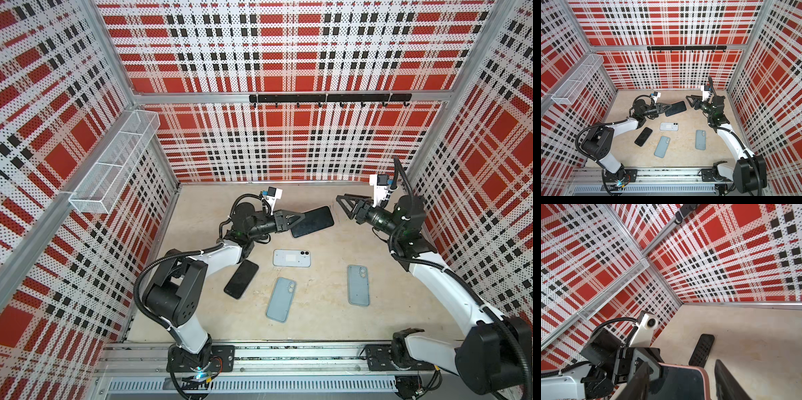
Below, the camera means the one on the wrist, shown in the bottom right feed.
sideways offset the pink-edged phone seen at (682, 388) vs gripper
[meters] Right by 0.005 m
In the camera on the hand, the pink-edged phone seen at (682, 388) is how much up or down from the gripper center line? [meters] Down by 0.089 m
